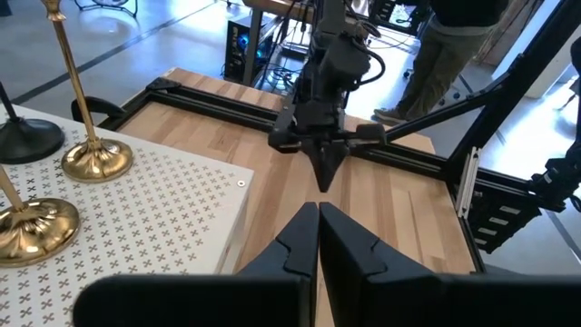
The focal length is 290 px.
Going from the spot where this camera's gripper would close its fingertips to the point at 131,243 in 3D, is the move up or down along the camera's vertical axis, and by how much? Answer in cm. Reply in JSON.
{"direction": "down", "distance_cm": 5.1}

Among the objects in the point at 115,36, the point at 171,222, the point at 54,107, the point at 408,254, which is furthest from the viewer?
the point at 115,36

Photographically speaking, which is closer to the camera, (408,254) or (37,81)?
(408,254)

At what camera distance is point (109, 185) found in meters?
0.308

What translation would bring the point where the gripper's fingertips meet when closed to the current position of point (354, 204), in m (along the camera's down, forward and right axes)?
(0.058, 0.487, 0.116)

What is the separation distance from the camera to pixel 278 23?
270.8 centimetres

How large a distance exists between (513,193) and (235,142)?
67.7 centimetres

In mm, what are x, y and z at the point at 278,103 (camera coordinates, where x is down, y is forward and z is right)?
(-179, 828, -40)

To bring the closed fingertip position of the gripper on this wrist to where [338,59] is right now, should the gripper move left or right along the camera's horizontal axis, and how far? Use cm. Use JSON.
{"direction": "right", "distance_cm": 5.2}

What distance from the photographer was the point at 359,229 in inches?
3.20

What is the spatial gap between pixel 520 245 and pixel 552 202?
164.0 cm

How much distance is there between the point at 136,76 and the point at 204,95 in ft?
7.004

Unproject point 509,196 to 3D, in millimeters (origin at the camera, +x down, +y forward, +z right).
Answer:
(73, 712, 532)

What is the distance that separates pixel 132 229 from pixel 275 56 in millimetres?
2809

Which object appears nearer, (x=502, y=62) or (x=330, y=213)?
(x=330, y=213)

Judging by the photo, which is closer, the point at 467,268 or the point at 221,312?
the point at 221,312

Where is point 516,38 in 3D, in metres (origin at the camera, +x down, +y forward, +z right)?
(-1.879, 4.258, 3.291)

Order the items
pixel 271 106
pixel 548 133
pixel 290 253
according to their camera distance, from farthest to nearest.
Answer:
1. pixel 548 133
2. pixel 271 106
3. pixel 290 253

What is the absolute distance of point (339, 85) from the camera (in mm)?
417

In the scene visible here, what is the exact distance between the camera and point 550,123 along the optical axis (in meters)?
3.793

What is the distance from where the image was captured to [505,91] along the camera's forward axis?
568 millimetres

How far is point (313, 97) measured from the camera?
0.437 meters

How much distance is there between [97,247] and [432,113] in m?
0.648

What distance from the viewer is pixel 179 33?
11.215ft

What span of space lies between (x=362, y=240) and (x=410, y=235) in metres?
0.545

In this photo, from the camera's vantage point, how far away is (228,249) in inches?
12.22

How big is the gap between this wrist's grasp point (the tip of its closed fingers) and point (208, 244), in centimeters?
20.2
